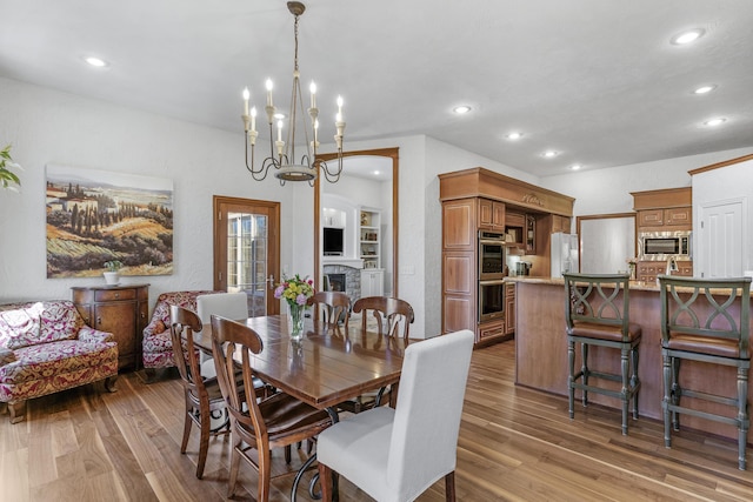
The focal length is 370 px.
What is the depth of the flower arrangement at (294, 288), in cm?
234.2
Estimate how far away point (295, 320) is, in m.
2.410
